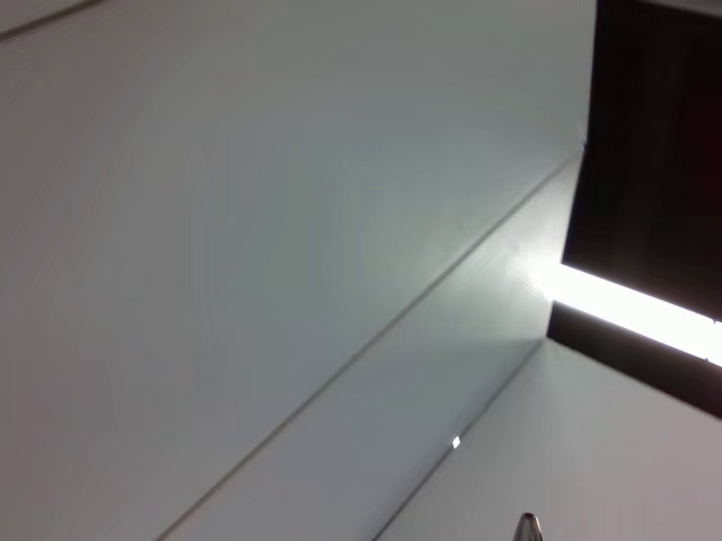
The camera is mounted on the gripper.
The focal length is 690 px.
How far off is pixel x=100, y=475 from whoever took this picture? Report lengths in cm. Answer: 49.4 cm.
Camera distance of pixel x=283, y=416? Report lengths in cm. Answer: 65.3 cm.
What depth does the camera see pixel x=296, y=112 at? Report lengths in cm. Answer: 50.5 cm.
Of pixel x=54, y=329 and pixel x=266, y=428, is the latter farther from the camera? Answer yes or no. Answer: Yes.
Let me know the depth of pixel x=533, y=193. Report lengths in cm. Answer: 91.6 cm.
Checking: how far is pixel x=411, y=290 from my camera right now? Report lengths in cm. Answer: 75.4 cm.
